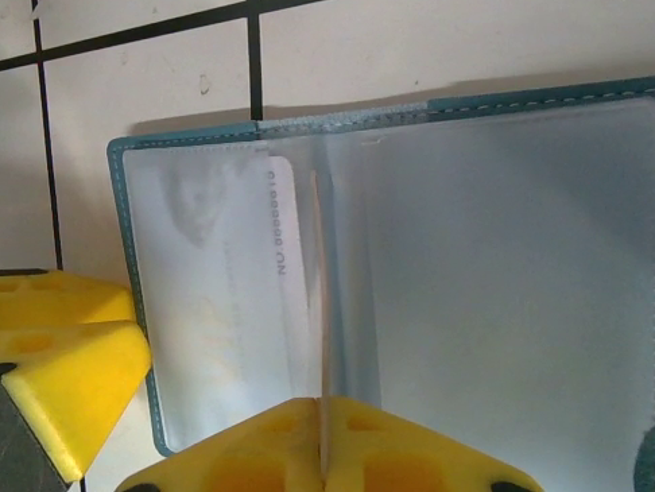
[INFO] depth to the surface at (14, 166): 205 mm
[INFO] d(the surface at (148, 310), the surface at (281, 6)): 99 mm
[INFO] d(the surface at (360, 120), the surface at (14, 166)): 158 mm
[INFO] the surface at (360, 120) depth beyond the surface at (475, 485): 55 mm
